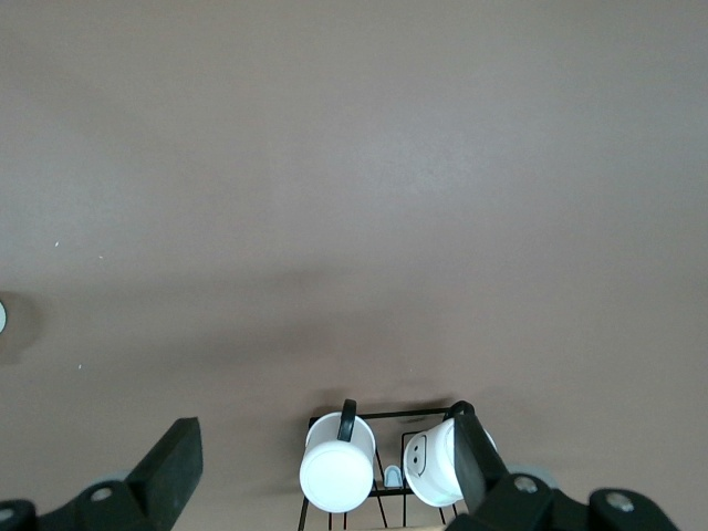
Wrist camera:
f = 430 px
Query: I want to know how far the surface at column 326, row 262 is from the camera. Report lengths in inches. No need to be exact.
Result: 24
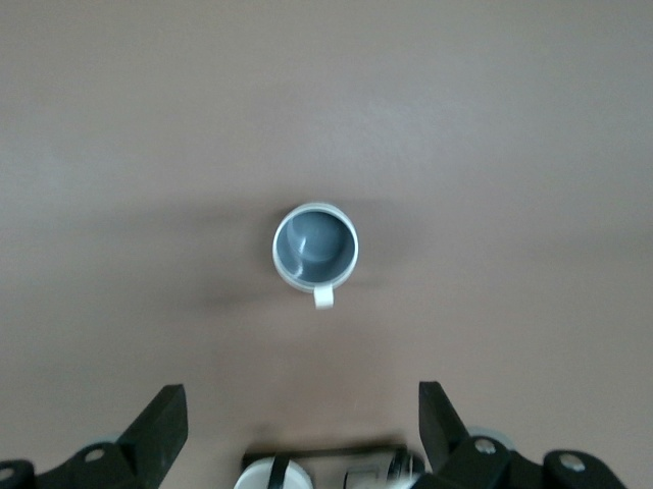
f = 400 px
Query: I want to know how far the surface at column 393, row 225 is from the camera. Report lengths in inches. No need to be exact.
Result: 18
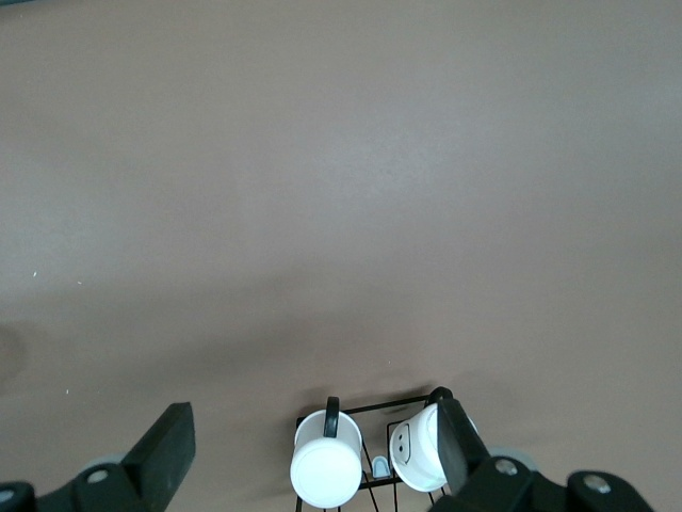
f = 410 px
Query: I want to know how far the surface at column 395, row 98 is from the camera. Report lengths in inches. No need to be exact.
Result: 23
